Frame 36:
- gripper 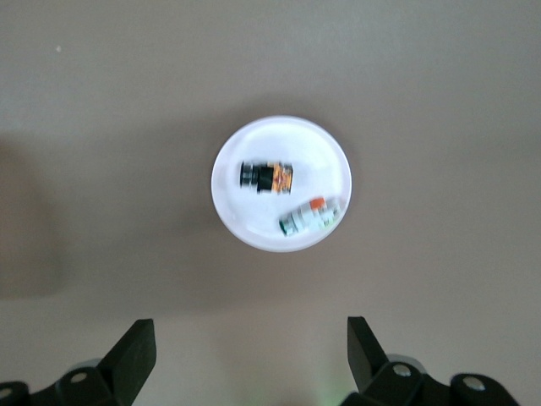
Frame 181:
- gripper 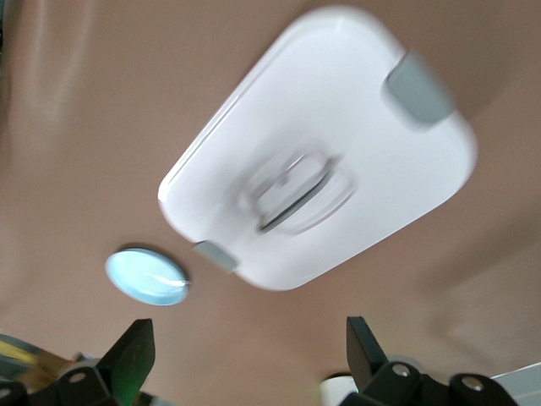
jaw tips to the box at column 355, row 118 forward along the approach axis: 15.6 cm.
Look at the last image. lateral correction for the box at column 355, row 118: Right.
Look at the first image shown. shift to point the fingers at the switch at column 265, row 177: 0.5 cm right, 6.4 cm up.
